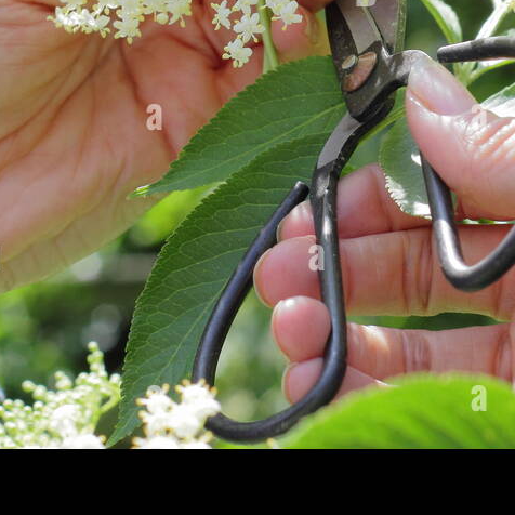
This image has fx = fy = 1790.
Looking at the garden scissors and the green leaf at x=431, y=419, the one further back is the garden scissors.
